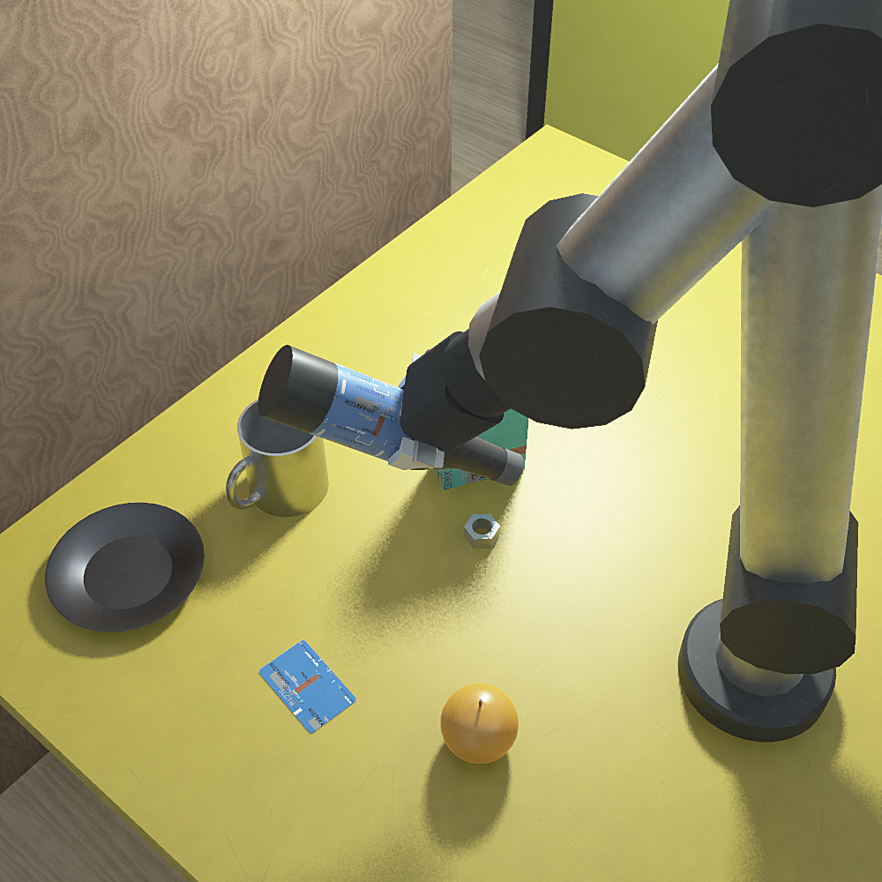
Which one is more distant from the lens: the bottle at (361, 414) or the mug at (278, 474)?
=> the mug
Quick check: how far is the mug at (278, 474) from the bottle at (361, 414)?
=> 11.2 inches
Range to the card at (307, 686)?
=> 42.6 inches
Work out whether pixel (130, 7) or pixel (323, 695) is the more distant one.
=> pixel (130, 7)
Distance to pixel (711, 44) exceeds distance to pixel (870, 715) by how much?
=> 48.0 inches
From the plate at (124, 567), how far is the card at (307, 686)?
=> 9.3 inches
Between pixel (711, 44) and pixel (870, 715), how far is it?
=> 63.4 inches
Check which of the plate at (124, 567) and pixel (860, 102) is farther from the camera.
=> the plate at (124, 567)
